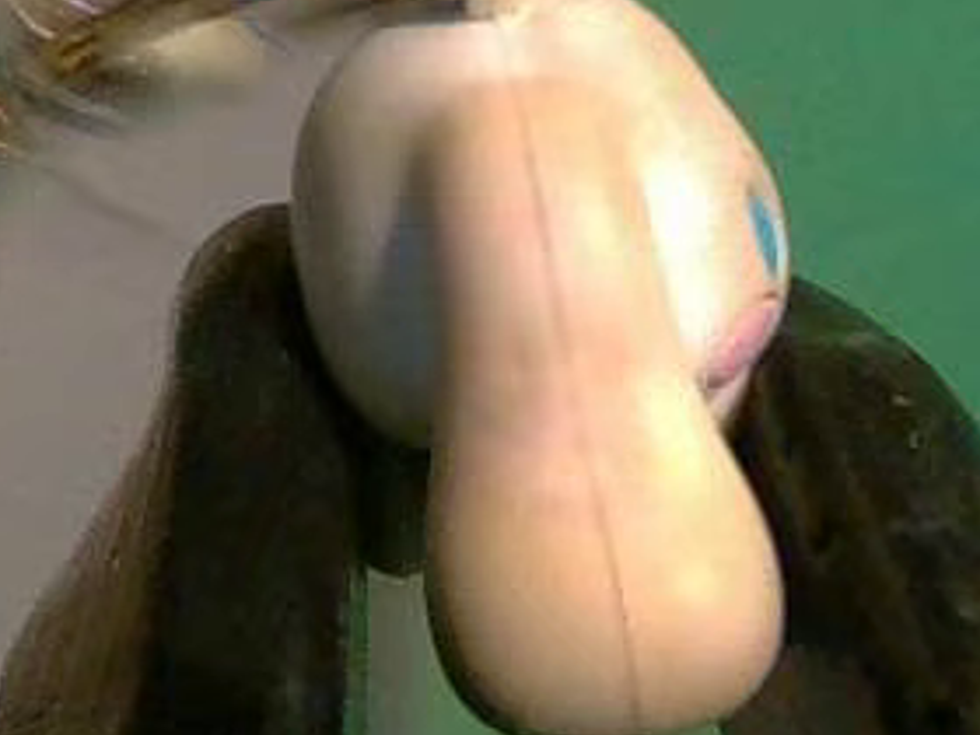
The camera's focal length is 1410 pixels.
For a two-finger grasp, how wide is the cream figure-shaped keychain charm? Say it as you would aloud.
Two centimetres.
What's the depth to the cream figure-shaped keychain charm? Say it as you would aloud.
Seven centimetres.
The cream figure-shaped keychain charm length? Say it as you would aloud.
Four centimetres.
